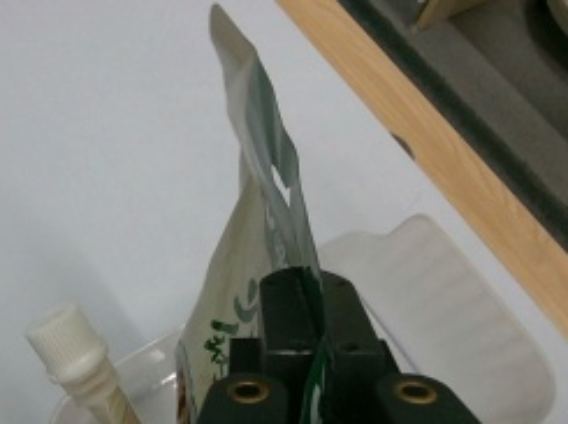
Prompt: camera to the ribbed white cap distance pls
Options: 23.6 centimeters | 14.0 centimeters
Response: 14.0 centimeters

Prompt: Edge to edge, how wide is the ribbed white cap? Answer in cm.
Response: 1.5 centimeters

